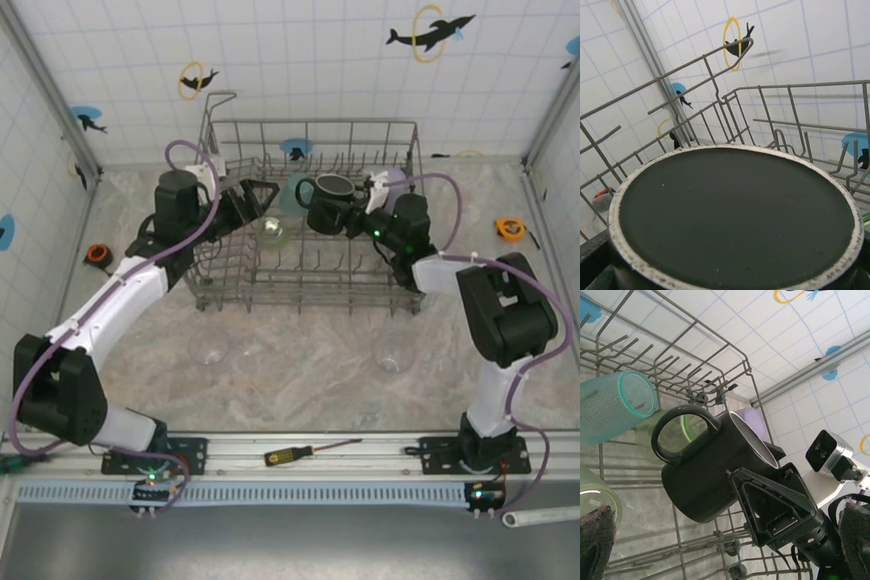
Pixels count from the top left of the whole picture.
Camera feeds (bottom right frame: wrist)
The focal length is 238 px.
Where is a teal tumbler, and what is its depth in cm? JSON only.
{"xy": [602, 408], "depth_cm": 24.6}
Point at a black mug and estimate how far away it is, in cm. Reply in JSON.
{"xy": [707, 471], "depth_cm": 22.2}
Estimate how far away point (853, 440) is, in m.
0.70
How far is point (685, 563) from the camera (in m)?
0.38
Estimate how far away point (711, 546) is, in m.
0.44
